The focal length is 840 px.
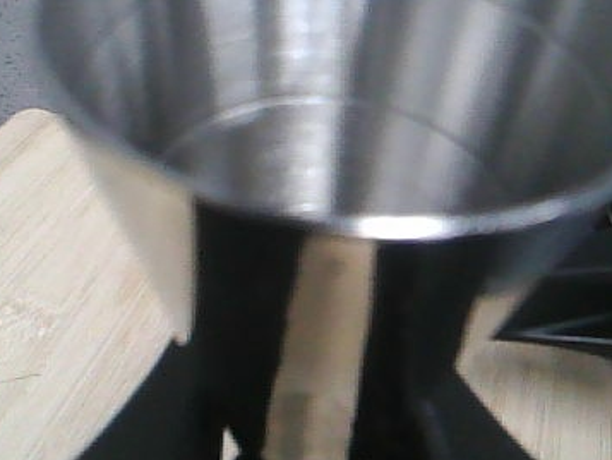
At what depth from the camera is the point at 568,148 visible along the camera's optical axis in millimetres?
94

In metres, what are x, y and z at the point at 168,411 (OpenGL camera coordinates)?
(-0.013, -0.017, -0.083)

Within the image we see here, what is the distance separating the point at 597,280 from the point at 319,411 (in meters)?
0.173

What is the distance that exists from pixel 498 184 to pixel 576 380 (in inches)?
8.35

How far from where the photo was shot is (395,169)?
118 mm

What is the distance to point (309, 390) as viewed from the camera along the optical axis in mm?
77

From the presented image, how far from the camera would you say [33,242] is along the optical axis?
31.3cm

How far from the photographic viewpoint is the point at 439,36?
106 mm

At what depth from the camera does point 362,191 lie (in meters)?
0.121

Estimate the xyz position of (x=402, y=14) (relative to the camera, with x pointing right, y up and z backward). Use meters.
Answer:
(0.012, 0.028, -0.107)

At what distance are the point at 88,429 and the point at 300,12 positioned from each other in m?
0.188

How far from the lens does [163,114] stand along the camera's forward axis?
0.102 m

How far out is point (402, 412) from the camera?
8.4 centimetres

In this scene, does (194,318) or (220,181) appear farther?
(220,181)

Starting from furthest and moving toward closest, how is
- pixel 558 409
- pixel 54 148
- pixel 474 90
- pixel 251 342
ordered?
pixel 54 148 → pixel 558 409 → pixel 474 90 → pixel 251 342

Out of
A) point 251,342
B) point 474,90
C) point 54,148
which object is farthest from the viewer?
point 54,148

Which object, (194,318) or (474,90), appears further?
(474,90)

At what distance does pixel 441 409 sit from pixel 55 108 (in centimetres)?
4.6

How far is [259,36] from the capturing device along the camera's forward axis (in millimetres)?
107

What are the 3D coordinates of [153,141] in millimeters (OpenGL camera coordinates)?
(-19, 11, -102)

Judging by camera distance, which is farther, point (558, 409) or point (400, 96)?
point (558, 409)

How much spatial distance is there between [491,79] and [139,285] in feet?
0.726
